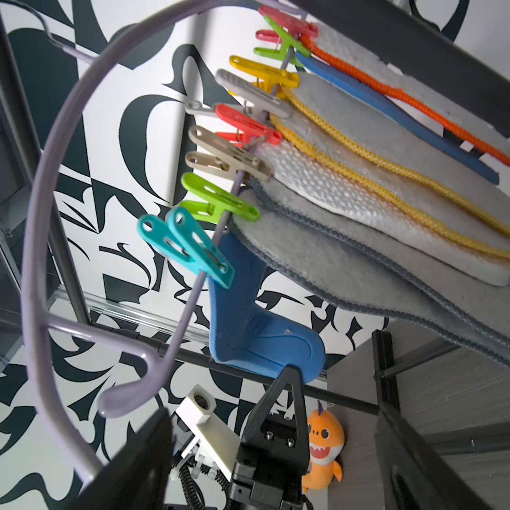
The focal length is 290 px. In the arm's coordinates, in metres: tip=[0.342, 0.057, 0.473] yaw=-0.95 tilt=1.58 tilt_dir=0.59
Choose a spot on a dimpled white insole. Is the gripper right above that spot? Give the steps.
Dimpled white insole: at (301, 174)
Spot straight below the gripper: right of the image
Gap right in the image ≈ 0.054 m, ignoring height (the point only appears left of the landing spot because of the viewpoint)
Gap up in the image ≈ 0.132 m
Image right, in the arm's axes = (cos(yaw), sin(yaw)) = (cos(-0.95), sin(-0.95)) = (0.582, -0.813)
Image up, in the arm's axes = (-sin(yaw), cos(yaw)) = (0.813, 0.582)
Move = gap right · image right + gap up · image up = 0.054 · (0.582, -0.813) + 0.132 · (0.813, 0.582) = (0.139, 0.033) m
New position = tip + move = (0.342, 0.057) + (0.139, 0.033) = (0.481, 0.090) m
Distance to move = √(0.139² + 0.033²) = 0.143 m
Lined up (within 0.02 m)? 0.143 ≥ 0.02, so no
